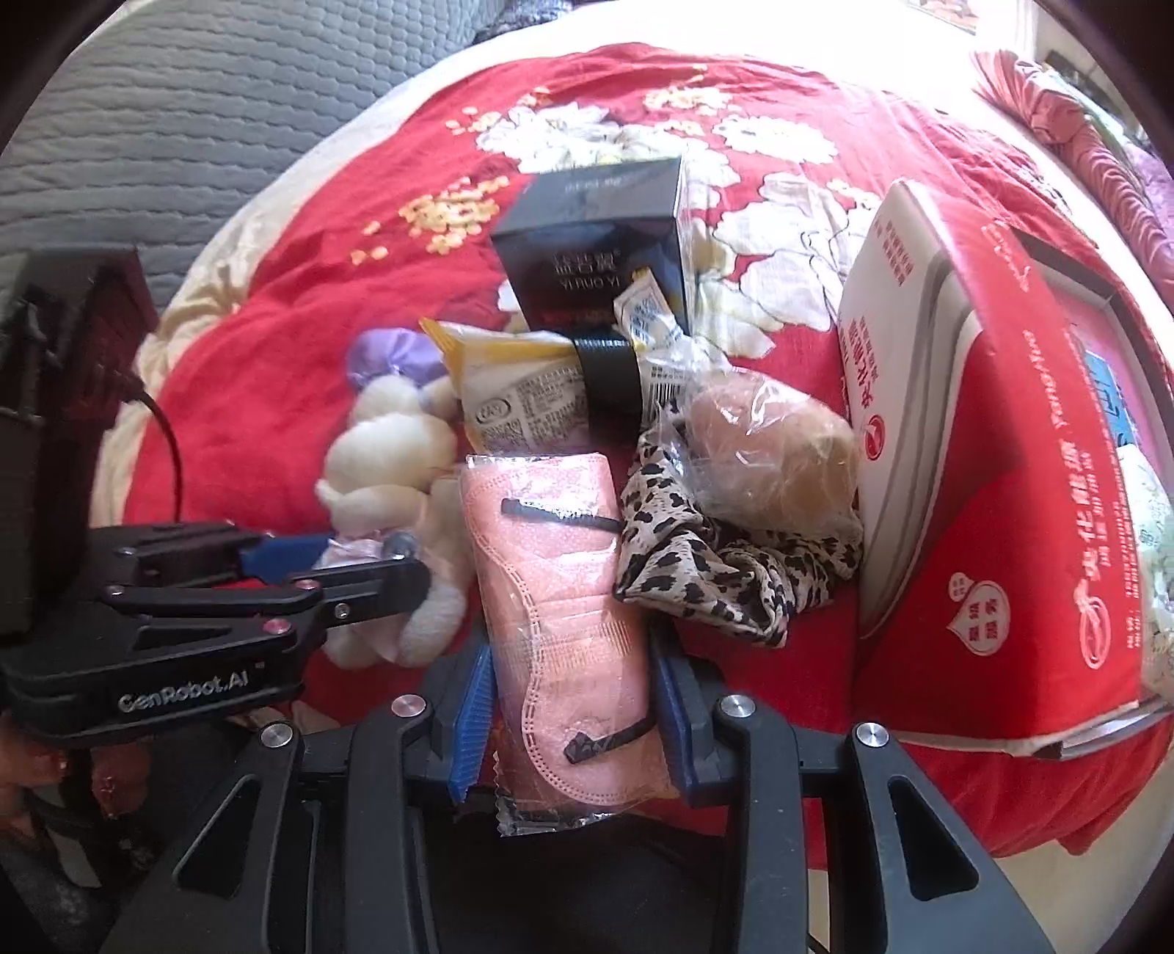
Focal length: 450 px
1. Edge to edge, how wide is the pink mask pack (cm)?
3.5 centimeters
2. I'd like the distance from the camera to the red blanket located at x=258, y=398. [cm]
23.0 centimeters
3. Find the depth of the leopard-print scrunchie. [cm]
9.8 centimeters
